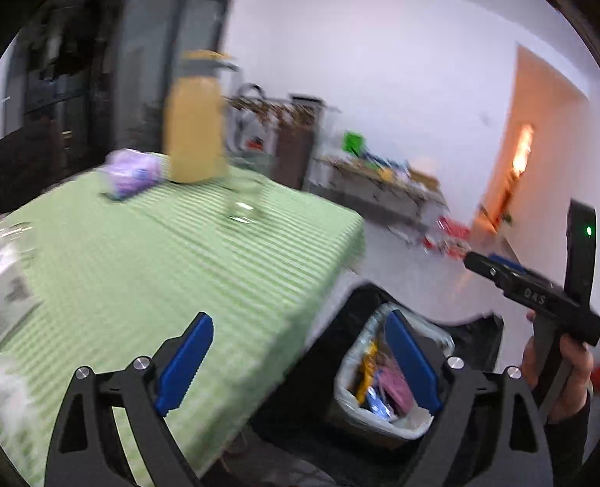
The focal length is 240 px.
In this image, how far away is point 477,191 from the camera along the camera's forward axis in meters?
1.791

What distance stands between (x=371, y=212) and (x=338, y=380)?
85.62 inches

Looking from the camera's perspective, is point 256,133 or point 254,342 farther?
point 256,133

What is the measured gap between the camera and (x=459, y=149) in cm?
172.6

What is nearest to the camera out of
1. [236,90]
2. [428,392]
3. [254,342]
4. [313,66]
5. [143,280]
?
[428,392]

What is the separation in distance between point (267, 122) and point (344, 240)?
1892mm

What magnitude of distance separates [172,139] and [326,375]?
650mm

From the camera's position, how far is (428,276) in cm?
160.6

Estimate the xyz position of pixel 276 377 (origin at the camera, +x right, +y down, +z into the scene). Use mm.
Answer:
(-24, 140, 220)

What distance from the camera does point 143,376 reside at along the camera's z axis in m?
0.061

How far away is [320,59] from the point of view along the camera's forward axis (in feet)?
6.229

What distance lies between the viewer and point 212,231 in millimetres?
348

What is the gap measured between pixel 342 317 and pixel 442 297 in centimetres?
120.4

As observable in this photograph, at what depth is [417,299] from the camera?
1.392m

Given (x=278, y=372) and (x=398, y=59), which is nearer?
(x=278, y=372)

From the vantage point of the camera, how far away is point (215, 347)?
0.192 metres

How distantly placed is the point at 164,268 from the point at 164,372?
0.229 metres

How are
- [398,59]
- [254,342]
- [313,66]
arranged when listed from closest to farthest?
[254,342] < [398,59] < [313,66]

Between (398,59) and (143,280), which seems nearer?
(143,280)

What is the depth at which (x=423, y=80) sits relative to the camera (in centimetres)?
158.7

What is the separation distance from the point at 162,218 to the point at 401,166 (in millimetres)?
2174

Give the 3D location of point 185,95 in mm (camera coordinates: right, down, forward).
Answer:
(-242, -317, 389)

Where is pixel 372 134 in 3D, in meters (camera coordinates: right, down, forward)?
(0.701, -1.062, 2.070)
